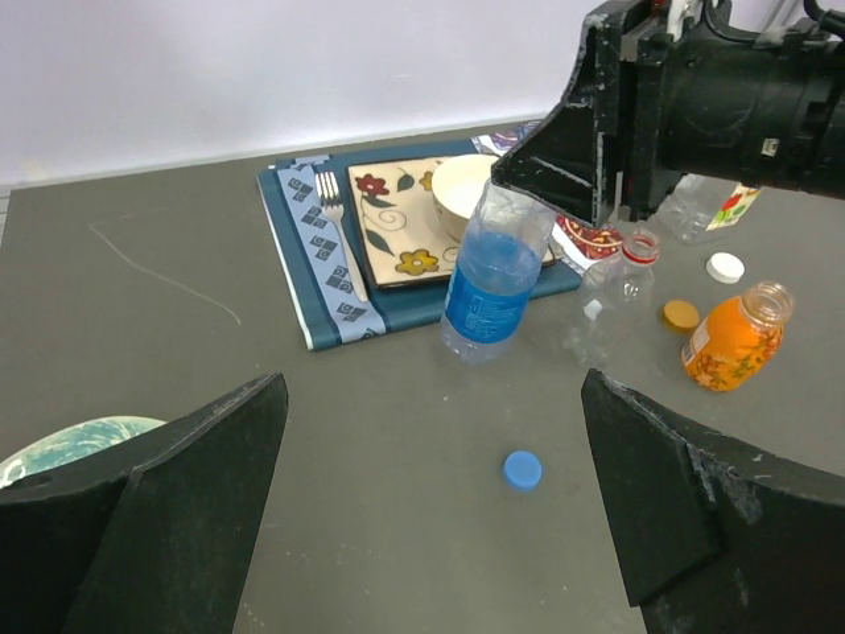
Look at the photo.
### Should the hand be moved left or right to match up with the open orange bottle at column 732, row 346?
That's right.

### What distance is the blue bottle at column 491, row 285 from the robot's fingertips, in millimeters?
I'd put it at 220mm.

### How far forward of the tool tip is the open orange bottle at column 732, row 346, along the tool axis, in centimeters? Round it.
The open orange bottle at column 732, row 346 is 20cm ahead.

